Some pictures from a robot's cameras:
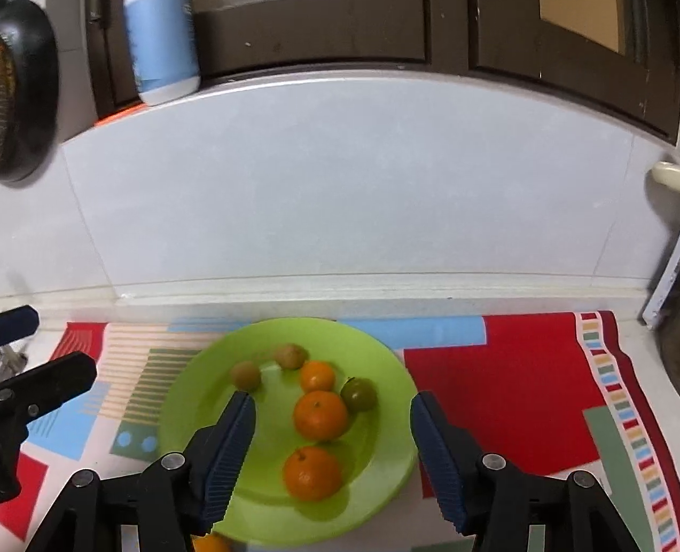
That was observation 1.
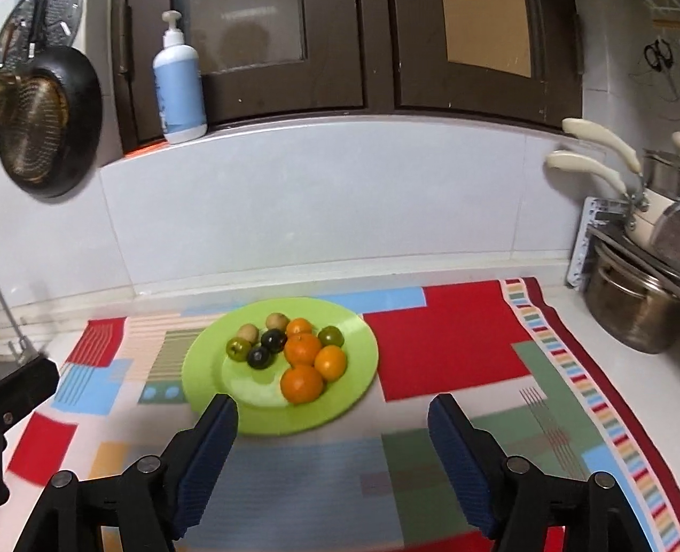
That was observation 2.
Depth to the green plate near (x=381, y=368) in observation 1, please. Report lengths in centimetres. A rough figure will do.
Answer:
28 cm
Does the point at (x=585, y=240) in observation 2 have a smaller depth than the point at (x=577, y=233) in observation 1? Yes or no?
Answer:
no
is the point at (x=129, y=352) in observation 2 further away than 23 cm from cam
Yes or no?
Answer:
yes
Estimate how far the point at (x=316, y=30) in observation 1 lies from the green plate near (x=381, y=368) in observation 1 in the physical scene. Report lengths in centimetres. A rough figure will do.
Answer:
32 cm
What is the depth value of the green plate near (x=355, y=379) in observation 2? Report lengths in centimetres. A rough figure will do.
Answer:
31 cm
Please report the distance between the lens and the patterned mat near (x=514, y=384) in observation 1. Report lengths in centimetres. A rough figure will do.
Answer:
27 cm
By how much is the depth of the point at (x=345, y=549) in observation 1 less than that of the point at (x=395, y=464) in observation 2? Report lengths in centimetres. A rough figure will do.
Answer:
8 cm
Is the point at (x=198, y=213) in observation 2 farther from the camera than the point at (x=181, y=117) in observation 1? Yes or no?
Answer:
yes
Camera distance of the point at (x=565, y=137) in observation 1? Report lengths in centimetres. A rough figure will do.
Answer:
23 cm
